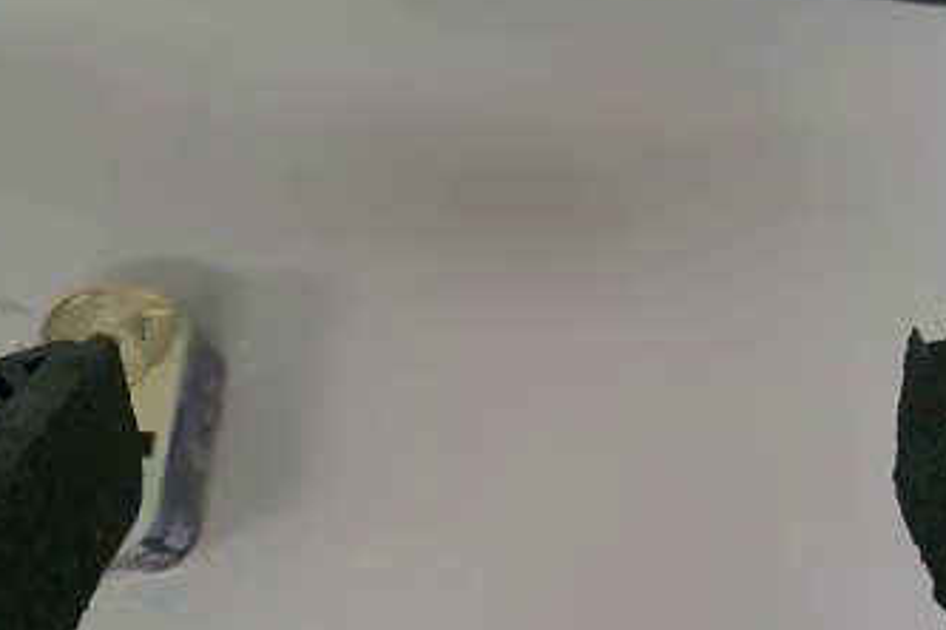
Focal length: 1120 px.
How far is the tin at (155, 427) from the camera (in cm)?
42.7
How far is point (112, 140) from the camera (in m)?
0.501
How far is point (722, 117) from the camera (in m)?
0.497
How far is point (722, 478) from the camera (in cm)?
43.4
